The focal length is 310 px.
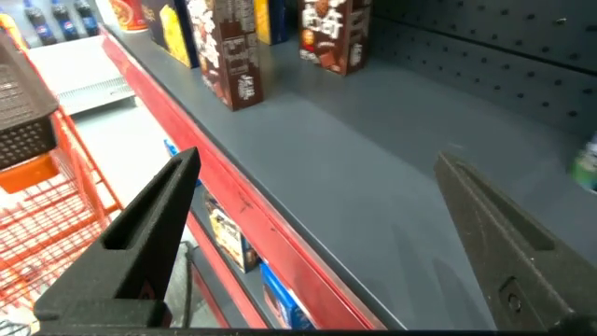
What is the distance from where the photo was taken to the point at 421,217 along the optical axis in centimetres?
26.3

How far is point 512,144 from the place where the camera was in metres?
0.329

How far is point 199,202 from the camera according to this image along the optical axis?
81.5 centimetres

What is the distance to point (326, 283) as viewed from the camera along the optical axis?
236 millimetres

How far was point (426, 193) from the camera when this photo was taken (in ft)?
0.929

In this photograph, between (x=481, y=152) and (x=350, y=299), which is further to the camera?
(x=481, y=152)

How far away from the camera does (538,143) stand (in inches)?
12.80

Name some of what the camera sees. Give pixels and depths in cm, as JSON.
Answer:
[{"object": "bare grey red-edged shelf board", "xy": [374, 205], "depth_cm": 27.8}]

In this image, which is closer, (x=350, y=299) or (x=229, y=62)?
(x=350, y=299)

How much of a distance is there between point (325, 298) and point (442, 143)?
0.210 m

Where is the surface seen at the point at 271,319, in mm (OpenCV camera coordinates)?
(-52, 293, 585)

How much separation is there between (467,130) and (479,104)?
0.174 feet

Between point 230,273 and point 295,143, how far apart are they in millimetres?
461

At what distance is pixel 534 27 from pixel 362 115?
19.2 centimetres

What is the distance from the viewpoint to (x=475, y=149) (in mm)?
325

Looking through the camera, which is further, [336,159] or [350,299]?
[336,159]

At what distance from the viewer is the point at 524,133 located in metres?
0.337

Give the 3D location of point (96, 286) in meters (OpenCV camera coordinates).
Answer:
(-0.043, 0.025, 0.065)
